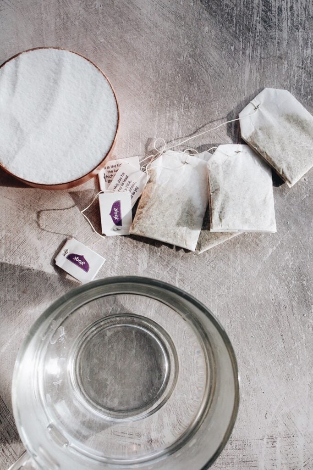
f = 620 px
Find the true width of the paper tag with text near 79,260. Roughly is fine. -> I'd estimate 0.02 m.
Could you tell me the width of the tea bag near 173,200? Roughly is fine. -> Somewhere near 0.05 m.
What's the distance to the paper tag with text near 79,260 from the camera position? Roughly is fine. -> It's about 0.44 m away.
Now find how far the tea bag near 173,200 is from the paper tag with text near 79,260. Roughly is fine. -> 0.08 m or so.
